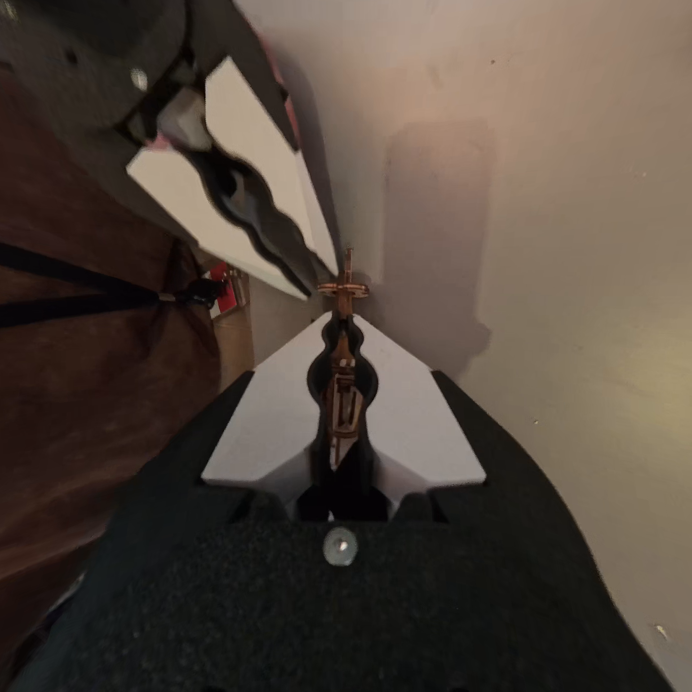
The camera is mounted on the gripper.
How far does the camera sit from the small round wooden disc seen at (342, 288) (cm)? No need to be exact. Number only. 16
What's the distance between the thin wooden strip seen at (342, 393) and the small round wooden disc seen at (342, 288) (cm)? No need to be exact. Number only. 6
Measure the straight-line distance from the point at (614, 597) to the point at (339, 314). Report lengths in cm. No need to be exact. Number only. 19
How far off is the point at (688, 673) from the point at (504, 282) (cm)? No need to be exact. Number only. 19
